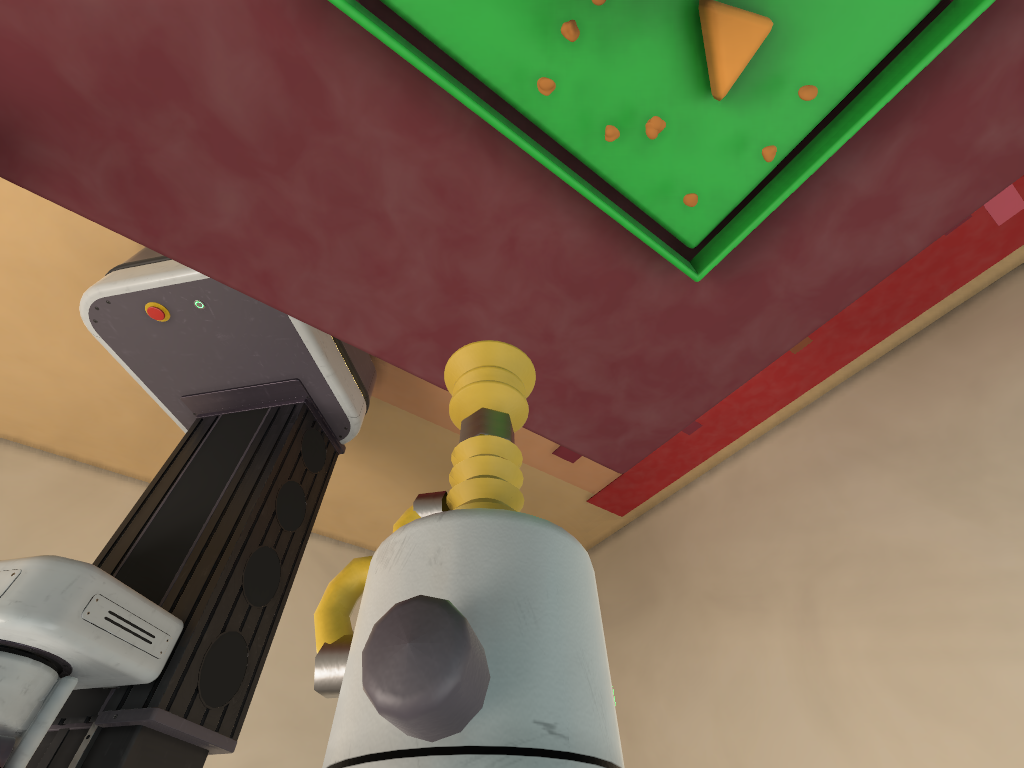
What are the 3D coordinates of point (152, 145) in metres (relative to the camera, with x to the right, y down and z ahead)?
(-0.272, -0.180, 0.345)

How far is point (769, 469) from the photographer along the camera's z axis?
1552mm

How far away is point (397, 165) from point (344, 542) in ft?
6.639

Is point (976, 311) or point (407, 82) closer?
point (407, 82)

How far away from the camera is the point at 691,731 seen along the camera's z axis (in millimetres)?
1395

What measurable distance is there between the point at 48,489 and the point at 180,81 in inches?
75.98

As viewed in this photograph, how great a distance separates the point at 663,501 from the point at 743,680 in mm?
667

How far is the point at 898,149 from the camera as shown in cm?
35.5

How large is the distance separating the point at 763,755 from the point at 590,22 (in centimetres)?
165.2

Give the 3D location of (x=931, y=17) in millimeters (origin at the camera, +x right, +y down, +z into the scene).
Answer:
(278, -243, 303)

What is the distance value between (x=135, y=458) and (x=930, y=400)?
255.9 centimetres

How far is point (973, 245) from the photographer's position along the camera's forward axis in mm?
1163

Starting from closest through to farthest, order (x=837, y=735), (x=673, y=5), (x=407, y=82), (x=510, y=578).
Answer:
(x=510, y=578) → (x=673, y=5) → (x=407, y=82) → (x=837, y=735)

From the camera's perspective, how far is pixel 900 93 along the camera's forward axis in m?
0.331

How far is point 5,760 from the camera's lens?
0.533 meters

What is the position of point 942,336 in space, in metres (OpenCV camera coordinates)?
(1.218, -0.134, 1.290)

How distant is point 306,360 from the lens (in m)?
1.068

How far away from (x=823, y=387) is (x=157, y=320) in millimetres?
1857

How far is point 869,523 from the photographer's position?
1.243 m

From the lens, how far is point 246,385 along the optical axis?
3.658 ft

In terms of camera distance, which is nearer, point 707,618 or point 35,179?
point 35,179

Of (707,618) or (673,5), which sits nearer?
(673,5)

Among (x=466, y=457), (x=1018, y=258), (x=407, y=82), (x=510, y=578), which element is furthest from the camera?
(x=1018, y=258)
